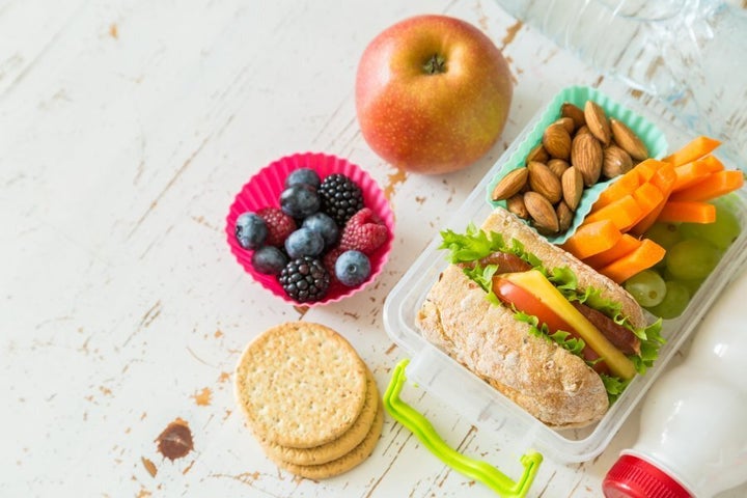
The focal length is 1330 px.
- Tell me how wide the sandwich is. [centimeters]
= 6.3
- Tell me how wide the red apple is. [centimeters]
= 7.2
- Tell me how wide the round cracker at 300,385 is. [centimeters]
= 5.8
- Tell me how wide the bread roll at 513,339 is. [centimeters]
= 6.4
- Tell me how wide the pink silicone cup at 271,196 is. [centimeters]
= 7.1
- What's the biggest dimension of the mint green silicone cup at 552,115, in centimeters?
= 7.9
- I'm curious how long the sandwich is. [centimeters]
= 9.6
